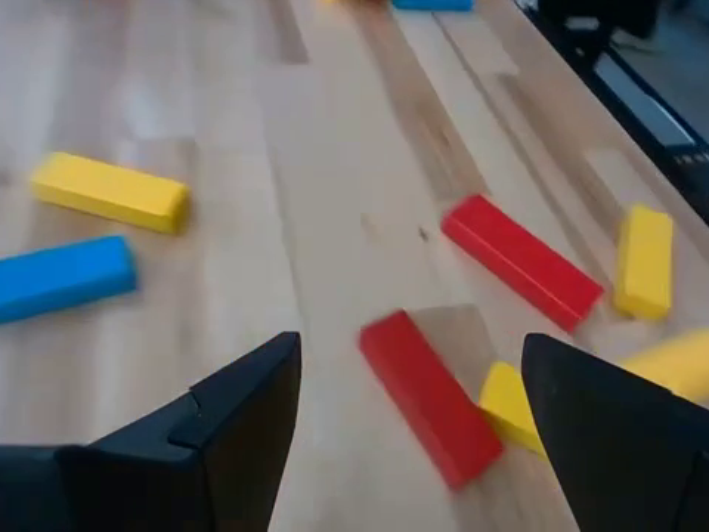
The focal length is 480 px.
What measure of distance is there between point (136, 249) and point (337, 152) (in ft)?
0.44

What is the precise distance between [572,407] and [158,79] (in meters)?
0.34

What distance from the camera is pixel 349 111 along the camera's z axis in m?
0.33

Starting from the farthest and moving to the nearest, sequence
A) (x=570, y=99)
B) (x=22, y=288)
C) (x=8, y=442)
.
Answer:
(x=570, y=99) > (x=22, y=288) > (x=8, y=442)

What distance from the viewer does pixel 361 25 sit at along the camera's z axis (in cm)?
41.2

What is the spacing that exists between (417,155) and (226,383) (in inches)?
10.36

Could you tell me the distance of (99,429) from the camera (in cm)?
18.8

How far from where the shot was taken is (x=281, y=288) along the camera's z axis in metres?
0.24

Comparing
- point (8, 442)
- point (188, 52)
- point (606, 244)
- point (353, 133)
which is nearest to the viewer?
point (8, 442)

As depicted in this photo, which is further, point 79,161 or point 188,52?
point 188,52

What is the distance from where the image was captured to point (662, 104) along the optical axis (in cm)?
192.3

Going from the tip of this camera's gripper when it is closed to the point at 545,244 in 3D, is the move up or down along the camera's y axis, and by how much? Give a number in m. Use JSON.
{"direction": "up", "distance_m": 0.032}

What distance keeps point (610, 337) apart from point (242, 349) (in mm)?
186

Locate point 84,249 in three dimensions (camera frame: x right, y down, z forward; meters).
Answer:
(-0.123, -0.008, 0.220)

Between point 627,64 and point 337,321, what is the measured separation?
2.42 metres

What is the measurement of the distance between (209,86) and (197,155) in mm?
73

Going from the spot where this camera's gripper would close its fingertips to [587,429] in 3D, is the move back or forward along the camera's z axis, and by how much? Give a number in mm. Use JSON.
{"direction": "back", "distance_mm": 34}

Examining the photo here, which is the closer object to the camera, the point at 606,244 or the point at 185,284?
the point at 185,284

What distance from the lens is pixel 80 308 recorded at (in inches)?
8.58

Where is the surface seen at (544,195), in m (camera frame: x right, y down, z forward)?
(0.123, -0.045, 0.306)

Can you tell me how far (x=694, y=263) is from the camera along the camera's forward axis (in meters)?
0.29

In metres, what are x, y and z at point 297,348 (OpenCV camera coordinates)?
(-0.012, 0.018, 0.103)

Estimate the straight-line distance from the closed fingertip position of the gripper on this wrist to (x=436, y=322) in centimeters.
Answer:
13.2

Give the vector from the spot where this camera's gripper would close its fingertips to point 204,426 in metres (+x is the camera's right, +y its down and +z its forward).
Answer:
(-0.032, 0.001, -0.046)

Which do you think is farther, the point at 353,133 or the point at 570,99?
the point at 570,99

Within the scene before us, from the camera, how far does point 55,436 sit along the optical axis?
18.4 centimetres

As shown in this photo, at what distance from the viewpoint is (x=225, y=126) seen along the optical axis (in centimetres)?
30.8
